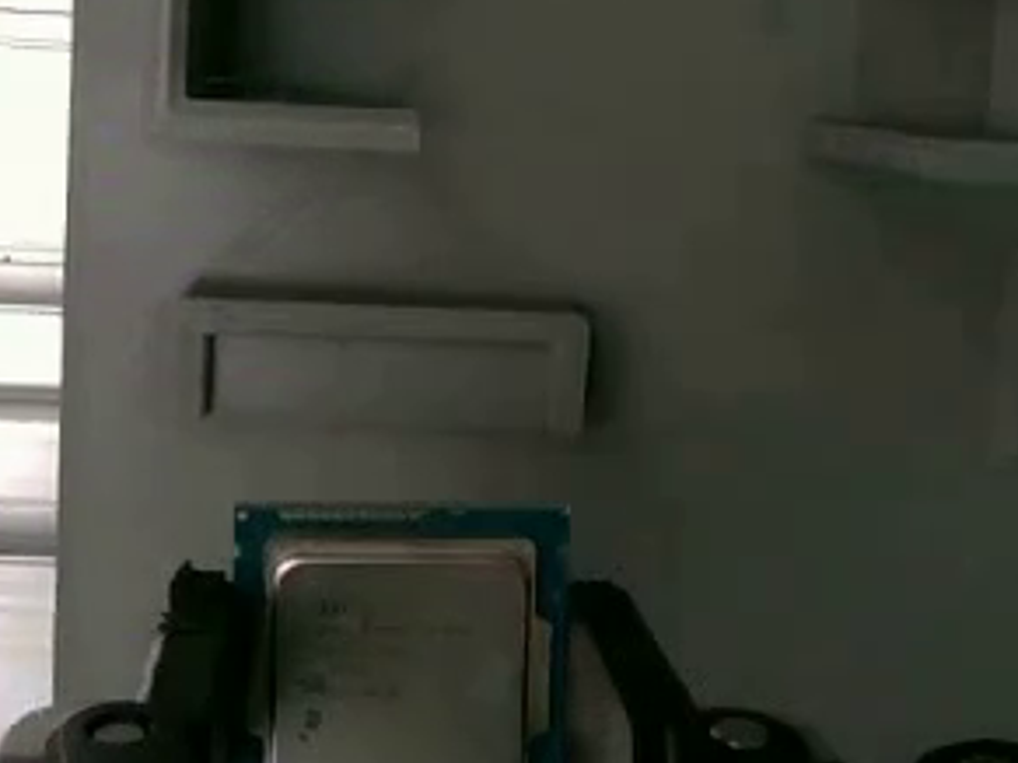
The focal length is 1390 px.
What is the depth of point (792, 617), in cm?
21.3
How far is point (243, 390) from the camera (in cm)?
19.7
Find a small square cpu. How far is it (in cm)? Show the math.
Pixel: (404, 673)
Opposite edges: (257, 661), (558, 667)
Size in the image = sqrt((558 - 257)^2 + (667 - 661)^2) = 301 px
True size ≈ 3.3 cm
Depth = focal length * true size / size in the image = 1390 * 3.3 / 301 = 15.2 cm
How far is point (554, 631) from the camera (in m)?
0.154
